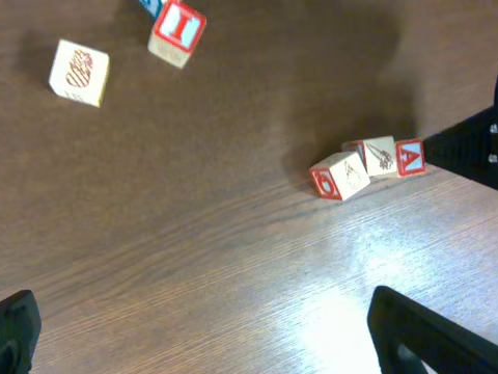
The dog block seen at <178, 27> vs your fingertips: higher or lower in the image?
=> higher
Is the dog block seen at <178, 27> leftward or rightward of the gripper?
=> left
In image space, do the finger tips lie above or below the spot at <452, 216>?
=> below
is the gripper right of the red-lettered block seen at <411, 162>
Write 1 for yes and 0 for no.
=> 0
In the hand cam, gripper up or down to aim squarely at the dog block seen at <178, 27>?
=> up
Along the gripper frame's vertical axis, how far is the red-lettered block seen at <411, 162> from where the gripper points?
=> down by 3.5 cm
